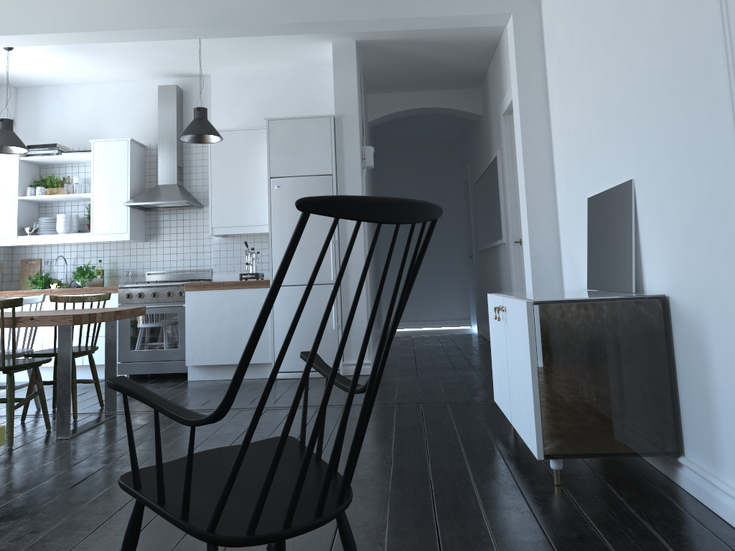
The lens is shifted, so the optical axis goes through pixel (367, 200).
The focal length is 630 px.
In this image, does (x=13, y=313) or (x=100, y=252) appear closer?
(x=13, y=313)

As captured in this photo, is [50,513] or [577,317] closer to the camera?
[50,513]

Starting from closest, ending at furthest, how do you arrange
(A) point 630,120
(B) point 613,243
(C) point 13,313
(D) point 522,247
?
(A) point 630,120
(B) point 613,243
(C) point 13,313
(D) point 522,247

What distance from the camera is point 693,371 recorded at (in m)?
2.33

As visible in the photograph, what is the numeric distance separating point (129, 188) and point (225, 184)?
1035 mm

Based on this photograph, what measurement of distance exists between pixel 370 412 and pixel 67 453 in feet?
8.43

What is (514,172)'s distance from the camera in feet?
19.7

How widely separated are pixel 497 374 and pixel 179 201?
3.84 m

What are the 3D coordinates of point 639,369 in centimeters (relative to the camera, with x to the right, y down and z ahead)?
(330, 205, 768)

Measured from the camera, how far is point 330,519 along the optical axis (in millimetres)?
1437

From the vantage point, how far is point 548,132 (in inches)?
170

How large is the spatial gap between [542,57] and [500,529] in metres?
3.17

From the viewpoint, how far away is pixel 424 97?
25.4ft

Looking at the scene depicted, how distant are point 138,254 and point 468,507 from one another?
5.19 meters

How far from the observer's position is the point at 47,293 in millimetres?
6148

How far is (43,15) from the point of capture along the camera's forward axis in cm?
463

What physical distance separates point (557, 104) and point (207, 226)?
399cm

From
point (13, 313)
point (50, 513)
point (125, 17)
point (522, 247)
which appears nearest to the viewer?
point (50, 513)

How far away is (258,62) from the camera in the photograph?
6.51 meters

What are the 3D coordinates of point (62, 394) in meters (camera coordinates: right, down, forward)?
(-1.79, 1.14, 3.70)

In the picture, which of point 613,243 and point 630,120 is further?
point 613,243

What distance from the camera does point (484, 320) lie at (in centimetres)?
845

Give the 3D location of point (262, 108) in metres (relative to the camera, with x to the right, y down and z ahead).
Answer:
(-1.10, -0.96, 6.63)
